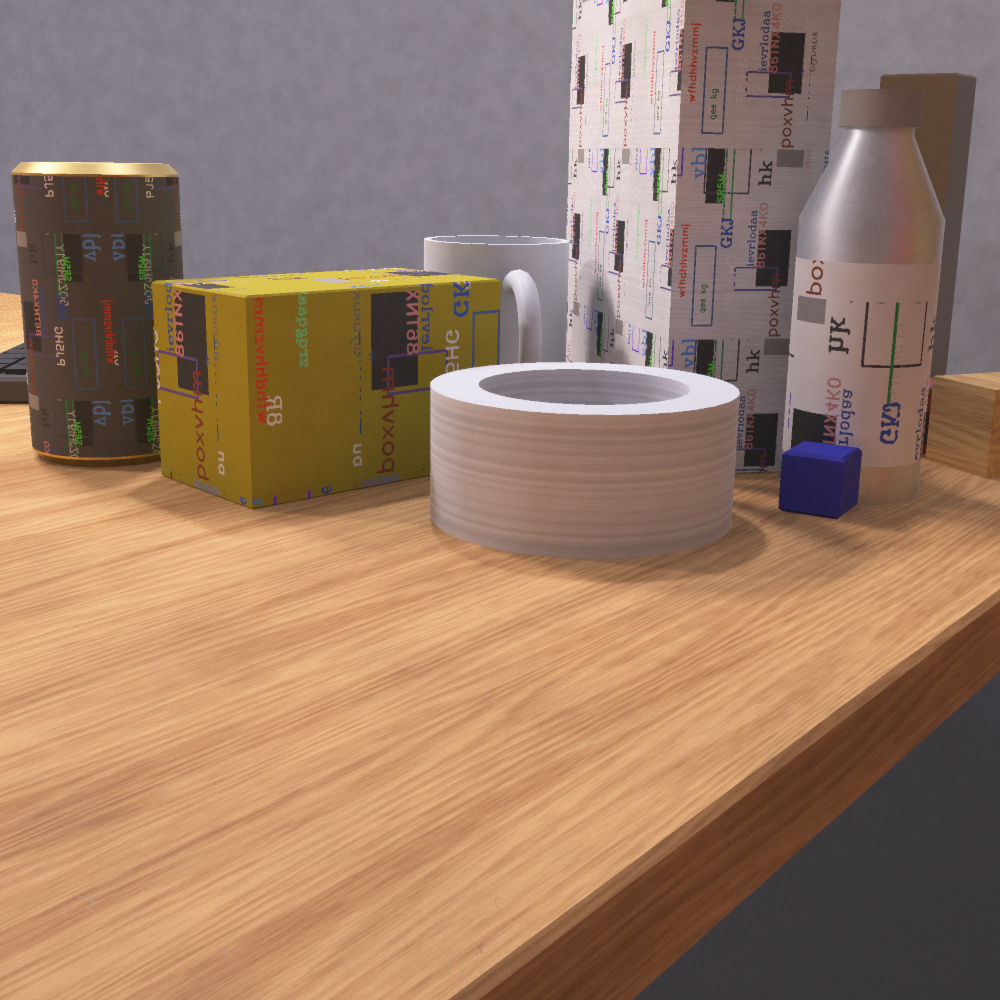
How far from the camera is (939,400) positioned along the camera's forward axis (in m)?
0.569

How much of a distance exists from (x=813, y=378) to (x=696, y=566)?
0.118 m

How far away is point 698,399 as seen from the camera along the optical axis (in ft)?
1.461

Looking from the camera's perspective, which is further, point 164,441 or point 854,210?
point 164,441

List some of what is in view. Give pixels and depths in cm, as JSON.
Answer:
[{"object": "block", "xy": [820, 479], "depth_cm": 47.9}]

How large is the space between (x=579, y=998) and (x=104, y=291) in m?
0.377

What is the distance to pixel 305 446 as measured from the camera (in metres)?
0.489

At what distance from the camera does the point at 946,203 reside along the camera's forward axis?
8.132 feet

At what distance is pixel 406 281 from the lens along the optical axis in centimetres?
52.2

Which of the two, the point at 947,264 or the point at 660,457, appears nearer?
the point at 660,457

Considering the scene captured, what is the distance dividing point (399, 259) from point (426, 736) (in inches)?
161.25

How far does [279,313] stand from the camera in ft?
1.543

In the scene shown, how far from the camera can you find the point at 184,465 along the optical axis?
51.2 centimetres

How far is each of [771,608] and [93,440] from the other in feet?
0.964

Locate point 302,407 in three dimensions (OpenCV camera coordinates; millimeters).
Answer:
(-73, -34, 485)

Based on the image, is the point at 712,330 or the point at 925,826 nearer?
the point at 712,330

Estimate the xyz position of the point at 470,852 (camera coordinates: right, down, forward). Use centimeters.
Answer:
(-0.6, 6.6, 24.5)

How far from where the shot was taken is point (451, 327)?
0.526m
